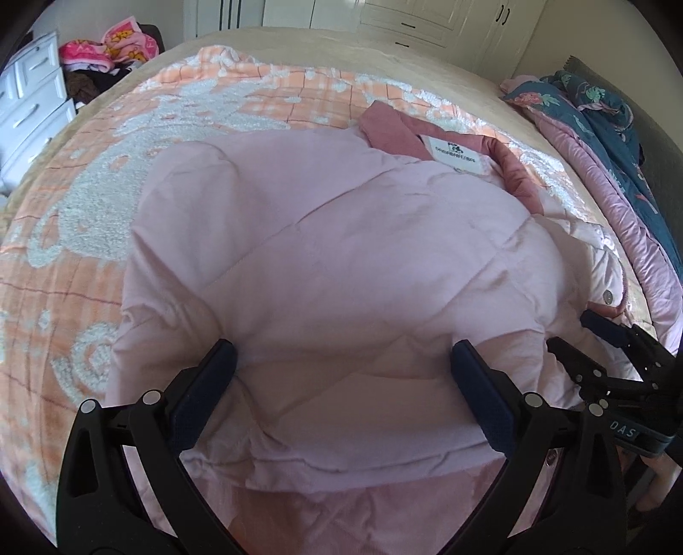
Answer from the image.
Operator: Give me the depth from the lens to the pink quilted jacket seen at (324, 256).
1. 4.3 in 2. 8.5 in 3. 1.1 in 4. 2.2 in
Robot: 1
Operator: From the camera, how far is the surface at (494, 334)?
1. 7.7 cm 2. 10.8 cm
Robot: 2
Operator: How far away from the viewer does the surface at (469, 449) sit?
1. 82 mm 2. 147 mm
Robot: 1
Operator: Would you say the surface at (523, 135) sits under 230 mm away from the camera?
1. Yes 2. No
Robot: 2
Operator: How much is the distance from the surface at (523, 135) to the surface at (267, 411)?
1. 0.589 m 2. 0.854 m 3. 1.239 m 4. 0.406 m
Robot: 2
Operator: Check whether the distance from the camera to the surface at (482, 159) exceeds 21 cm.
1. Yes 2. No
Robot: 1
